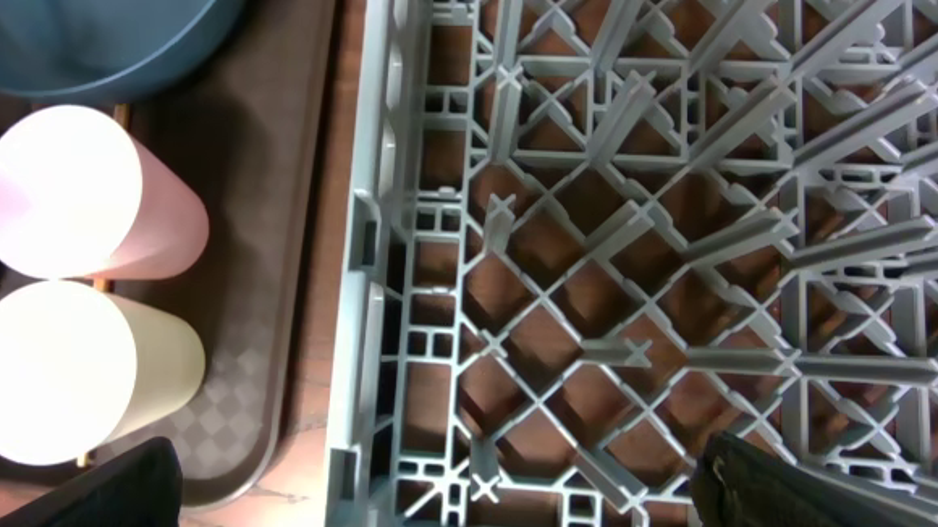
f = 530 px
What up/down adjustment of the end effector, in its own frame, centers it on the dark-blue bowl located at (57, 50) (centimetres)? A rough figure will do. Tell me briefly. Move 7 cm up.
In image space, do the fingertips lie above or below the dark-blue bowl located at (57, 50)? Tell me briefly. The fingertips appear below the dark-blue bowl located at (57, 50) in the 2D image.
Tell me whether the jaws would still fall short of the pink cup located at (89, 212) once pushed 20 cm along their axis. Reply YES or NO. NO
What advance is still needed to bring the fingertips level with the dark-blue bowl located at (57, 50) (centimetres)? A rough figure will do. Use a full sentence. Ignoring sideways offset, the dark-blue bowl located at (57, 50) is ahead of the fingertips along the tool axis by 28 cm.
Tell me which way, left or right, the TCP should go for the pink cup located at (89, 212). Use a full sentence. In the photo, the pink cup located at (89, 212) is found to the left of the gripper.
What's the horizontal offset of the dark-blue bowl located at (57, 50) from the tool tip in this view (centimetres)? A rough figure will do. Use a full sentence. Relative to the jaws, the side-to-side position of the dark-blue bowl located at (57, 50) is 23 cm to the left.
